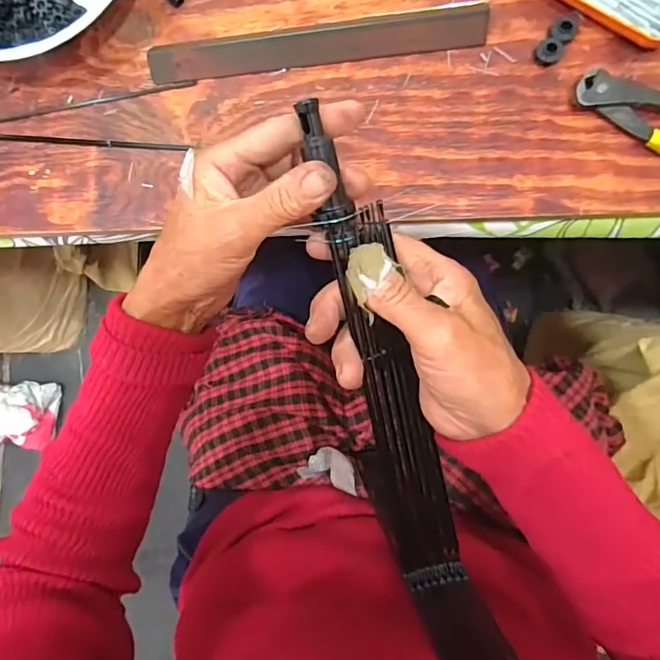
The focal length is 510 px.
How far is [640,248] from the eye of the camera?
1.06 m

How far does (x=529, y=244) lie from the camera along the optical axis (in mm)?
1141

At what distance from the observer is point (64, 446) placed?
0.30 m

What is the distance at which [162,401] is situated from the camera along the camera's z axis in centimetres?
31.1

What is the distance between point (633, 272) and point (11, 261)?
118.0 centimetres

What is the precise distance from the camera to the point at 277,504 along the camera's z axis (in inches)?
18.92

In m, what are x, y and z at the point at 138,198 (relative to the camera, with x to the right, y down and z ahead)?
(-0.160, -0.110, 0.396)

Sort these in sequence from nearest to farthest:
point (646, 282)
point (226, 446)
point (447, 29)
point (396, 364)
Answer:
point (396, 364) → point (447, 29) → point (226, 446) → point (646, 282)

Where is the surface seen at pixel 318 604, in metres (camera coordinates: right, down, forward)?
(-0.010, 0.154, 0.317)

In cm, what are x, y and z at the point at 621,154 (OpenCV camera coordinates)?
(20.7, -13.1, 39.0)

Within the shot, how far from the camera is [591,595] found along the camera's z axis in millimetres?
314

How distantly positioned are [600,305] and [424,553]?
92.9 centimetres

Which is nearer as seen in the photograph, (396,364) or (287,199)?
(287,199)

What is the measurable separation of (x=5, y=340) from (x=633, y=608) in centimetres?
111.2

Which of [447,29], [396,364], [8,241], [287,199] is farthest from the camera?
[8,241]

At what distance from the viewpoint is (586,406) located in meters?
0.52

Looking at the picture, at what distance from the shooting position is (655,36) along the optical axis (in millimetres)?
375

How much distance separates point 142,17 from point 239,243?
29.2cm

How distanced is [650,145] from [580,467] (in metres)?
0.25

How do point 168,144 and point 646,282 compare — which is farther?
point 646,282

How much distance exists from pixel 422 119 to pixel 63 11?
32.1 centimetres

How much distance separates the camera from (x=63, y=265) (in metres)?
0.97

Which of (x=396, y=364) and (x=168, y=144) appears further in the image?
(x=168, y=144)
